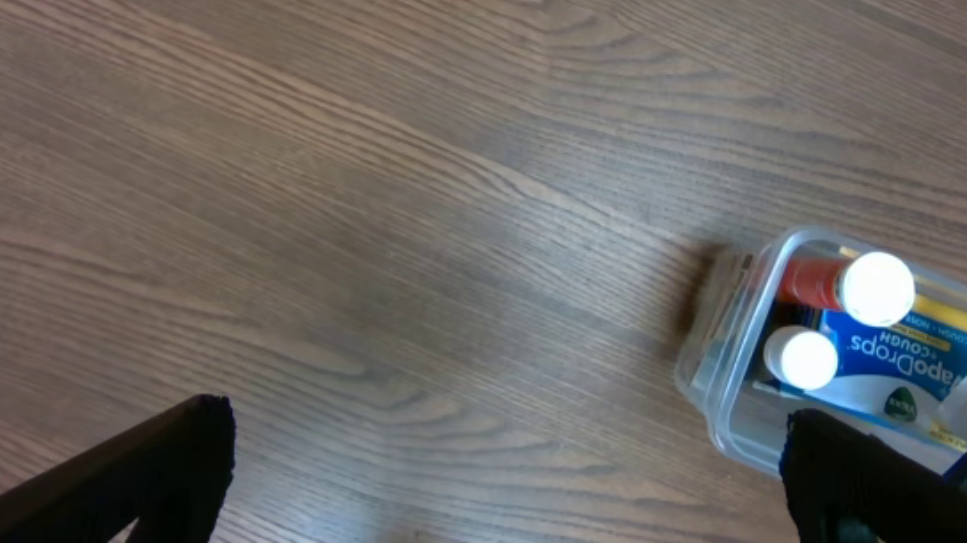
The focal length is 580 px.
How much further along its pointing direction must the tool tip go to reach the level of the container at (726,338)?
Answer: Still 187 mm.
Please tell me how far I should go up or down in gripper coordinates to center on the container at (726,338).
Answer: The gripper should go 123 mm down.
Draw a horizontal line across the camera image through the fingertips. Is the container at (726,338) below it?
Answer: No.
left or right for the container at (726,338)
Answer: My answer: right.
